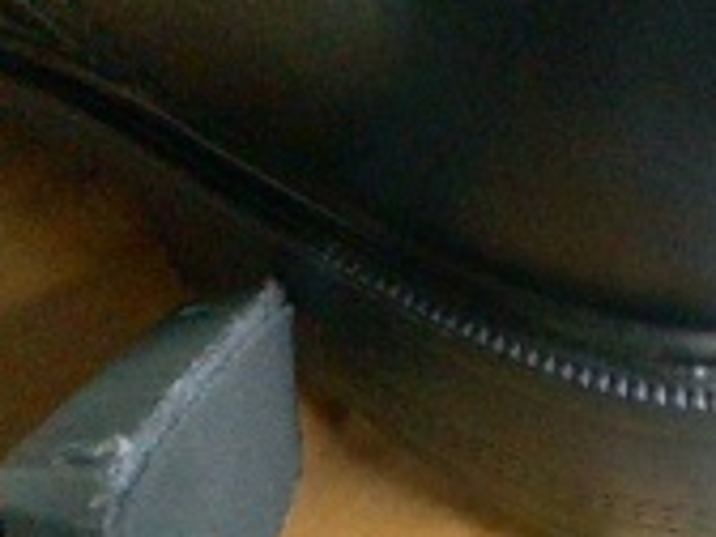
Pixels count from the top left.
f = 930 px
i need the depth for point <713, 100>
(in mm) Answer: around 63 mm
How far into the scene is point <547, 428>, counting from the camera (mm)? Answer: around 78 mm
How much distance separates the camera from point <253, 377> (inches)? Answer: around 3.5 in
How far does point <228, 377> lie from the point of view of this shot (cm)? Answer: around 8.3 cm
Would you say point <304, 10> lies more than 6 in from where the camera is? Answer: no
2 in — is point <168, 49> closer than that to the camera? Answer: no
